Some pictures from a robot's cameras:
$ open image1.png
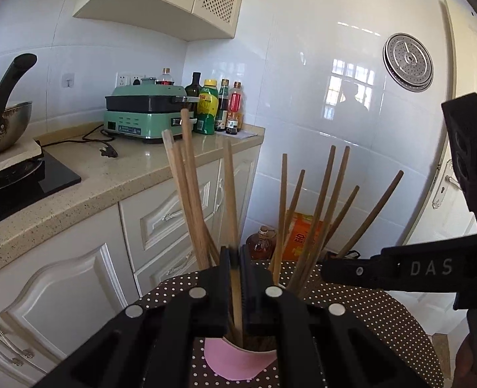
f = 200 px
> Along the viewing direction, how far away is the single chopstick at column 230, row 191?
It's roughly 131 mm from the lens.
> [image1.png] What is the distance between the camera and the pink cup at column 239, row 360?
120 mm, roughly.
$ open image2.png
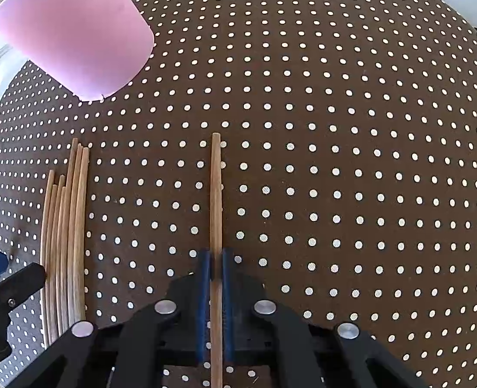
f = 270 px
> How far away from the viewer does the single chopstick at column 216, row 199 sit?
Around 138 mm.
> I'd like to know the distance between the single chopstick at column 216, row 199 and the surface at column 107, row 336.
Close to 88 mm.
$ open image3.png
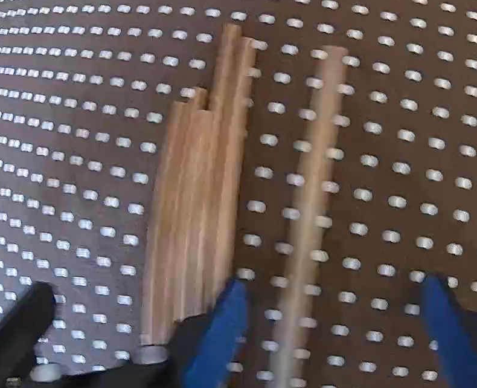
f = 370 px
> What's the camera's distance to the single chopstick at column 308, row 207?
About 126 mm from the camera.
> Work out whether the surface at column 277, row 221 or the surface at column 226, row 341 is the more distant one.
The surface at column 277, row 221 lies farther out.
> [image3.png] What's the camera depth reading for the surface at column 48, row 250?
It's roughly 150 mm from the lens.
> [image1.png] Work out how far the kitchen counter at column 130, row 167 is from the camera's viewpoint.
398 mm from the camera.
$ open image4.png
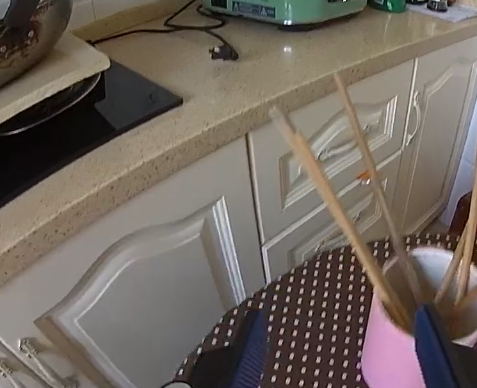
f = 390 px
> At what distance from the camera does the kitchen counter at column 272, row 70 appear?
Approximately 539 mm.
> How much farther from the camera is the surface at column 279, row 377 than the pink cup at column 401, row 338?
About 95 mm.
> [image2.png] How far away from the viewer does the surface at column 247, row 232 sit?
Maybe 136 mm.
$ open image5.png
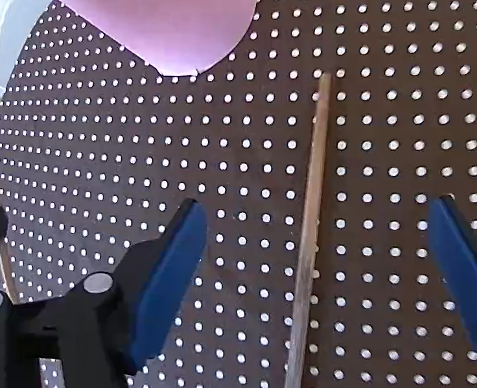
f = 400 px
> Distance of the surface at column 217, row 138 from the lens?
Looks like 228 mm.
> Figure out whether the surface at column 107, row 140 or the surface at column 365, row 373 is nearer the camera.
That would be the surface at column 365, row 373.
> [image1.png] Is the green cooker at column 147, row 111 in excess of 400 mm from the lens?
Yes
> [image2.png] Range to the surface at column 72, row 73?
Its depth is about 140 mm.
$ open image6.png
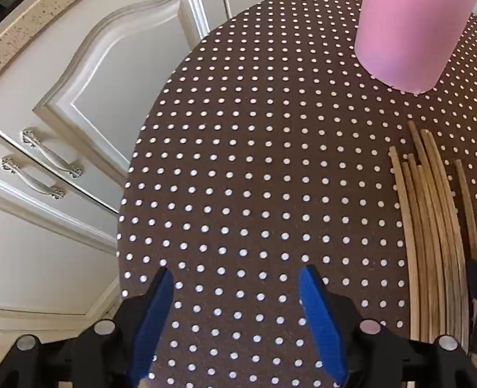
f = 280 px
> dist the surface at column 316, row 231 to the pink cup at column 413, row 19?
145 mm
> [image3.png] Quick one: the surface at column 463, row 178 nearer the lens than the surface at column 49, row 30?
Yes
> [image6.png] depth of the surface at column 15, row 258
It's roughly 367 mm from the lens.
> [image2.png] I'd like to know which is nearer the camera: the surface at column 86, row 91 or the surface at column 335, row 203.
Looks like the surface at column 335, row 203.
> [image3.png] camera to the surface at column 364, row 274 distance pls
119 mm.
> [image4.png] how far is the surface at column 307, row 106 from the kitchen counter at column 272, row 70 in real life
About 72 mm apart.
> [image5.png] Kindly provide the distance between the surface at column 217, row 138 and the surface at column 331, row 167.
~68 mm
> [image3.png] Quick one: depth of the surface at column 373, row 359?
116 mm from the camera.
